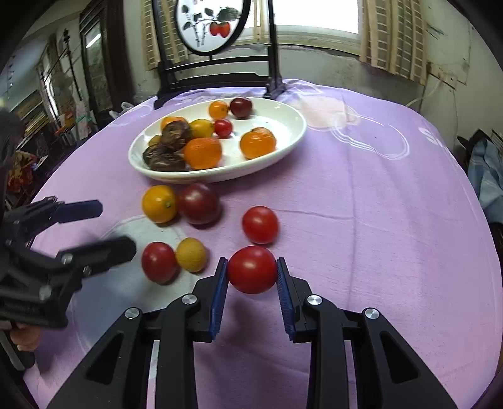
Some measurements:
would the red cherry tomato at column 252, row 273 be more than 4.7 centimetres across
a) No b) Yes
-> a
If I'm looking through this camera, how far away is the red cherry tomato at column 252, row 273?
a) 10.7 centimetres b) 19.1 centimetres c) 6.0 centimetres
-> a
